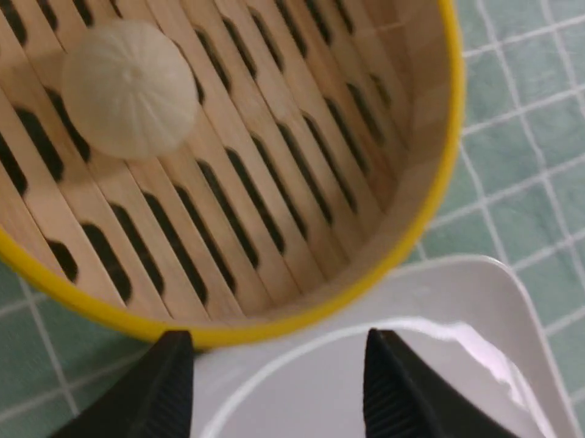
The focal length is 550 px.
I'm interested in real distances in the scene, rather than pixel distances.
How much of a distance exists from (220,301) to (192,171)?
0.058 metres

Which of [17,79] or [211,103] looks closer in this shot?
[17,79]

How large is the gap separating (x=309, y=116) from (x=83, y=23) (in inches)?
4.21

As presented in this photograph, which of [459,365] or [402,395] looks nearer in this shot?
[402,395]

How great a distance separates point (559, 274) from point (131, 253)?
0.242m

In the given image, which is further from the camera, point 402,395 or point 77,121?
point 77,121

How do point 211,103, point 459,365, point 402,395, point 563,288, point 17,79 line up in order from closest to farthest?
point 402,395 < point 17,79 < point 211,103 < point 459,365 < point 563,288

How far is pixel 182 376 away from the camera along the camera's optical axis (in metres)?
0.101

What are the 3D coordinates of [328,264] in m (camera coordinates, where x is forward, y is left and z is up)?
(0.254, -0.017, -0.021)

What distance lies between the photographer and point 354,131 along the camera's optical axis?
26.7 cm

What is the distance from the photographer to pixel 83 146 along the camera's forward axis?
0.228m

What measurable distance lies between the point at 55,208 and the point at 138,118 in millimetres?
49

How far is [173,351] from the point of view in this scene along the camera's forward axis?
100 mm

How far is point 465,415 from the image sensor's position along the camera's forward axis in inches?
3.32

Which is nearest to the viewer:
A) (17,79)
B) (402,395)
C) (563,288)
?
(402,395)

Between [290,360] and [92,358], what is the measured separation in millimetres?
91

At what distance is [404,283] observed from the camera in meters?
0.279

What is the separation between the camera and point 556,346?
320 mm

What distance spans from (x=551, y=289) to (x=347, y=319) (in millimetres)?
133

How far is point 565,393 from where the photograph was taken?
1.046ft

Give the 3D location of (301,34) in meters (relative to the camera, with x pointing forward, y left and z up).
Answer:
(0.263, -0.004, 0.087)

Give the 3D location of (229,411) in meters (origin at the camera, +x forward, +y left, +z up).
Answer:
(0.249, 0.029, -0.088)

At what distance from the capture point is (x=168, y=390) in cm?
9.0
